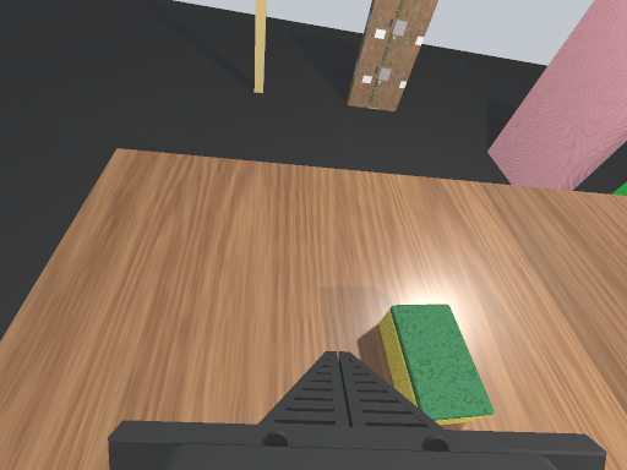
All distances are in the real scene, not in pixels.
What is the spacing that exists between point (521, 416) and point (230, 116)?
2.284 meters

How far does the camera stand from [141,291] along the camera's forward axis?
28.4 centimetres

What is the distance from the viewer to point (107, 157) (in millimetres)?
1682

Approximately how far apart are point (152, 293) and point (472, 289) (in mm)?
347

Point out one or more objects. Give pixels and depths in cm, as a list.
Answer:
- sponge (434, 364): 24.5 cm

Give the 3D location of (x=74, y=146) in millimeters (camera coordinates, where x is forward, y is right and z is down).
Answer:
(1695, -1359, -504)

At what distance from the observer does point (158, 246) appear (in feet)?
1.047

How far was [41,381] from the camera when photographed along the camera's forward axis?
0.743 feet

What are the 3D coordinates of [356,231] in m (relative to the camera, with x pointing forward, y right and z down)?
(0.381, 0.055, -0.004)

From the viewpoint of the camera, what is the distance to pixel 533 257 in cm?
40.4

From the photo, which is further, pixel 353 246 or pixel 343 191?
pixel 343 191

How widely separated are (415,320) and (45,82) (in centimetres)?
286.0

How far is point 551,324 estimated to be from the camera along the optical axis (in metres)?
0.337

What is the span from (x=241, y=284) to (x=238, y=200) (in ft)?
0.408

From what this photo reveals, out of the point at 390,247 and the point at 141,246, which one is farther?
the point at 390,247

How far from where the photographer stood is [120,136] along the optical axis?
1.817 m

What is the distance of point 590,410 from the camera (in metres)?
0.282

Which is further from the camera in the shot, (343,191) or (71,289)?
(343,191)
